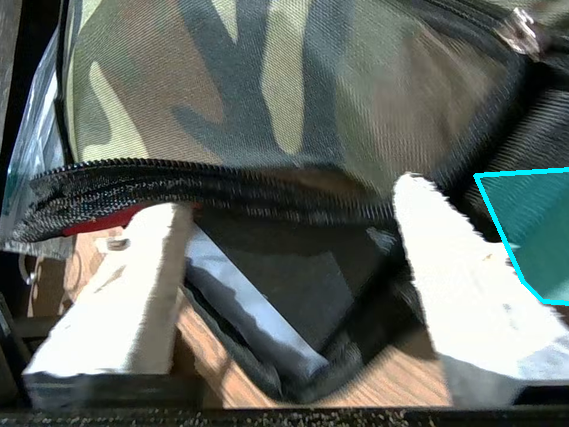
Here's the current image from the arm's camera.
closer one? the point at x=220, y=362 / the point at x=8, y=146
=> The point at x=220, y=362 is nearer.
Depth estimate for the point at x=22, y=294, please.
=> About 0.758 metres from the camera.
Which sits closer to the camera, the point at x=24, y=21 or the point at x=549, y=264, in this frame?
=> Looks like the point at x=549, y=264.
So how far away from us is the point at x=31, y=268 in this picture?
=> Maybe 0.727 metres.
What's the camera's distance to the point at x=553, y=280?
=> Depth: 0.260 metres.
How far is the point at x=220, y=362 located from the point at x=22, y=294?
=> Best guess: 0.565 metres.
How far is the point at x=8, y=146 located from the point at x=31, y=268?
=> Just about 0.240 metres.
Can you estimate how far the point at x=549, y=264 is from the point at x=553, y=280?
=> About 0.011 metres.
